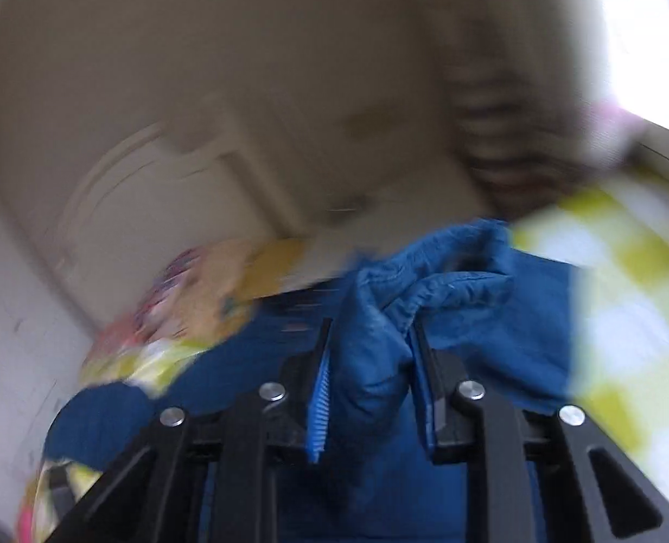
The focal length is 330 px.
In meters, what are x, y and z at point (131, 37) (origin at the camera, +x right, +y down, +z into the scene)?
(-0.770, -0.801, 0.808)

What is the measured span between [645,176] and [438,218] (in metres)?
0.492

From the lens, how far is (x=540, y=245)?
0.272 m

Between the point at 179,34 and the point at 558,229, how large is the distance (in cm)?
116.7

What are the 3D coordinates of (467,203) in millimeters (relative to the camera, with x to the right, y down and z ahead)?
(294, -149, 685)

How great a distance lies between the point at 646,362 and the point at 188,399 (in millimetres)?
480

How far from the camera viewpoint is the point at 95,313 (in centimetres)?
167.6

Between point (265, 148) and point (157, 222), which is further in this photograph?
point (157, 222)

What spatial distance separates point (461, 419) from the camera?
0.067 m

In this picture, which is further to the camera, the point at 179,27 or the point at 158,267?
the point at 158,267

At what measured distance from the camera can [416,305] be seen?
0.117 m

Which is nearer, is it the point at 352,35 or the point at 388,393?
the point at 388,393

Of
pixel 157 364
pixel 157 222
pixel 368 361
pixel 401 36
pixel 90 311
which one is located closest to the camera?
pixel 368 361

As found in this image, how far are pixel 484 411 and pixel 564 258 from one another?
0.249 metres

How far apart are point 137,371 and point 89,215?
1157 millimetres

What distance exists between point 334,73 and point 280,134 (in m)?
0.254

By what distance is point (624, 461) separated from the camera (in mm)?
40

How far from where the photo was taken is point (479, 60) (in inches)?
20.22

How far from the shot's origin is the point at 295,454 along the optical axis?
0.212ft

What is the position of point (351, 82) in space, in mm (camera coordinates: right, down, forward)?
(37, -547, 855)

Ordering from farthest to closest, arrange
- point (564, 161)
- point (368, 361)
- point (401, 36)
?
point (401, 36)
point (564, 161)
point (368, 361)

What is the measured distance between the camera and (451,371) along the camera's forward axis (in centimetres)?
8.2

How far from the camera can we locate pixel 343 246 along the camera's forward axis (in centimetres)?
85.9
